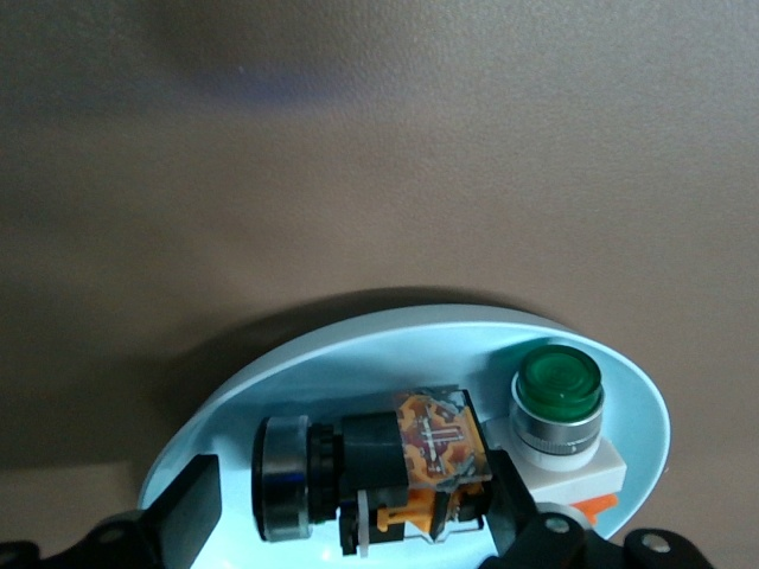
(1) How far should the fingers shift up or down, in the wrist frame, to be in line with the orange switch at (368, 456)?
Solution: up 0.019 m
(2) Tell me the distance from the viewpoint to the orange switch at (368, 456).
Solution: 0.128 m
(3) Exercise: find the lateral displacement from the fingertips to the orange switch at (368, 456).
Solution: right 0.006 m
